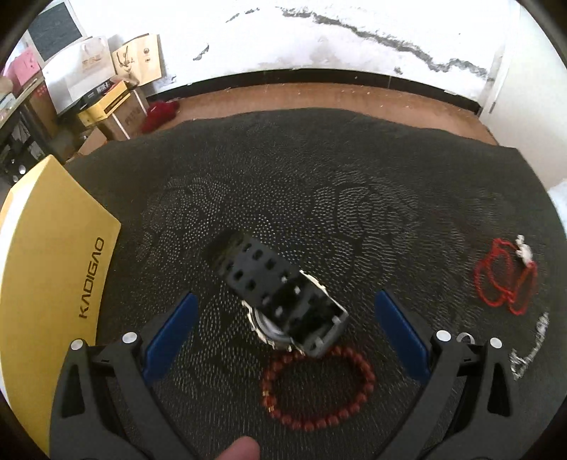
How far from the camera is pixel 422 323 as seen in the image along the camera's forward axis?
7.3cm

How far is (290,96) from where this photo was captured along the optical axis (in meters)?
1.065

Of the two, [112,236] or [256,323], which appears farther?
[112,236]

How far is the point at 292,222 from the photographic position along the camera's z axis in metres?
0.163

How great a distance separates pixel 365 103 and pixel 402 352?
4.147 ft

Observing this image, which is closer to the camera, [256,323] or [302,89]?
[256,323]

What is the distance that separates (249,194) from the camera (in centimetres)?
17.9

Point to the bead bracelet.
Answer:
[317,387]

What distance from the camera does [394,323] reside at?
0.085 m

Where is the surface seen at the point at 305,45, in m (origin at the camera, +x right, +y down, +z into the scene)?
(0.123, -1.062, 0.914)

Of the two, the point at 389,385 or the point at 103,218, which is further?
the point at 103,218

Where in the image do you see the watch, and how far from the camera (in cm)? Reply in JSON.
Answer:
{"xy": [283, 304], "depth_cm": 7.9}

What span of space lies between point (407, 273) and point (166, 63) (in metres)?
1.632

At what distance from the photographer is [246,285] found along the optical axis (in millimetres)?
82

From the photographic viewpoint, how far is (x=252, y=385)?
111mm

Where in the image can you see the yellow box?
(45, 282)

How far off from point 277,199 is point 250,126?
0.112 meters

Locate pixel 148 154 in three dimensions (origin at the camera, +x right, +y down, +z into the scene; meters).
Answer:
(-0.173, -0.096, 0.227)

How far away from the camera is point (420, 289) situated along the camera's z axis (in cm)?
13.0

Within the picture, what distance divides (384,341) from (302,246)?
88 mm
